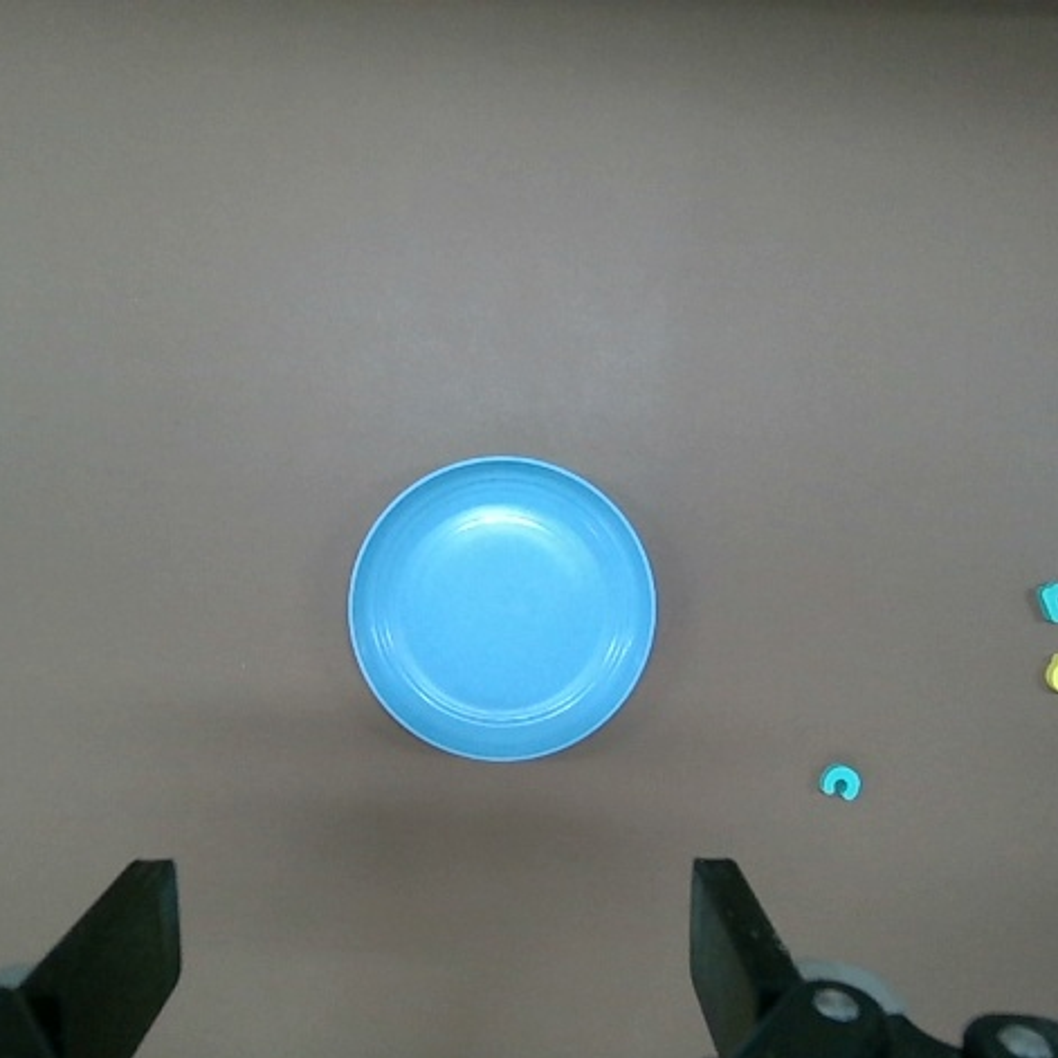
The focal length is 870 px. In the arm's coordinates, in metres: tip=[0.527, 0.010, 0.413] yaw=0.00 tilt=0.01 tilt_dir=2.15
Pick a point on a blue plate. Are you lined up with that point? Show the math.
Blue plate: at (502, 585)
Spot straight below the gripper: (482, 594)
Offset right in the picture ≈ 0.012 m
Offset up in the picture ≈ 0.006 m
Picture right, in the arm's axes = (cos(yaw), sin(yaw)) = (cos(0.00), sin(0.00)) = (1.000, 0.000)
Picture up, in the arm's axes = (-sin(yaw), cos(yaw)) = (0.000, 1.000)
Move = offset right × picture right + offset up × picture up = 0.012 × (1.000, 0.000) + 0.006 × (0.000, 1.000) = (0.012, 0.006) m
Goal = tip + move = (0.527, 0.010) + (0.012, 0.006) = (0.539, 0.016) m
Length of the move = √(0.012² + 0.006²) = 0.013 m
Lined up (within 0.02 m)? 0.013 < 0.02, so yes
